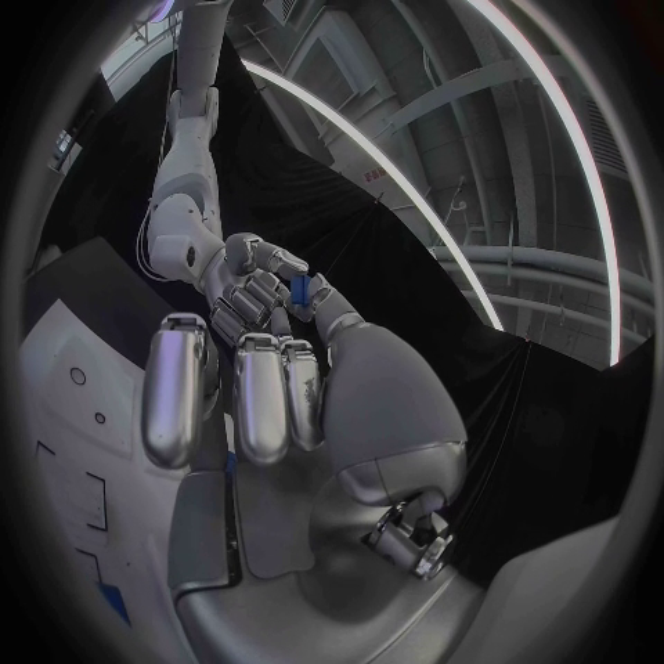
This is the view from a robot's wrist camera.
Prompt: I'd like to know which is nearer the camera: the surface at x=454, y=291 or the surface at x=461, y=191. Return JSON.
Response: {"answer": "surface at x=454, y=291"}

